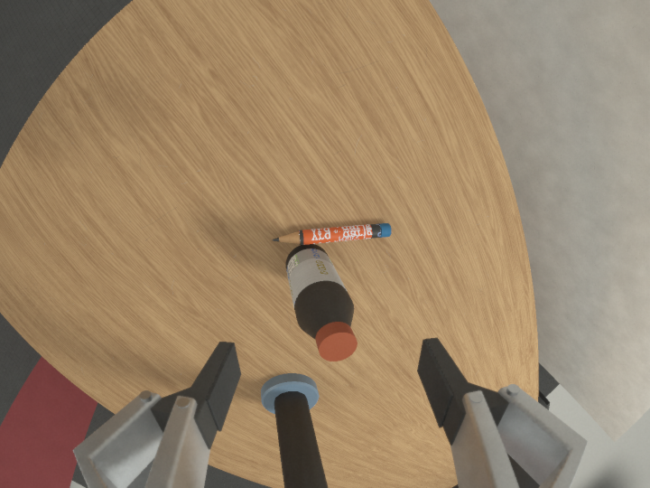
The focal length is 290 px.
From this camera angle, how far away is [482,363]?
20.36 inches

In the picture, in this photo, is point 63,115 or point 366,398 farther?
point 366,398

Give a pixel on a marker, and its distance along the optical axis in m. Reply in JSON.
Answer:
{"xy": [337, 234], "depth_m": 0.315}

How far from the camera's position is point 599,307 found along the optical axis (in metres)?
0.561

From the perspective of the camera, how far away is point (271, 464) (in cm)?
51.2

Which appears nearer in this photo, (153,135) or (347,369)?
(153,135)

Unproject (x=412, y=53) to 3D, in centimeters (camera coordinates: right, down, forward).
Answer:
(9.7, -21.3, 26.7)

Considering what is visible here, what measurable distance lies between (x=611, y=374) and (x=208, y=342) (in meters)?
1.214

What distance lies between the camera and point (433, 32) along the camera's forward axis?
26.0 centimetres

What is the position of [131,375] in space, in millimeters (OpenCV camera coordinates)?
(-300, 203, 349)

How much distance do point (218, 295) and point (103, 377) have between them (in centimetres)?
27.7

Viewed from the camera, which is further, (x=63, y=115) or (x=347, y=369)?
(x=347, y=369)

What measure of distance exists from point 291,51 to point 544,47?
1.520 feet

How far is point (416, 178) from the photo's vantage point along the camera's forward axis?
0.327 metres

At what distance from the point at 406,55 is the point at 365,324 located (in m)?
0.348

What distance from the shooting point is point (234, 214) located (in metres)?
0.298

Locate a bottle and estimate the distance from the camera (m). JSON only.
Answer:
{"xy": [321, 302], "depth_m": 0.230}

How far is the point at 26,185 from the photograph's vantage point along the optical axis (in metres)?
0.218

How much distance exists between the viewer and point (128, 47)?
20.2 cm
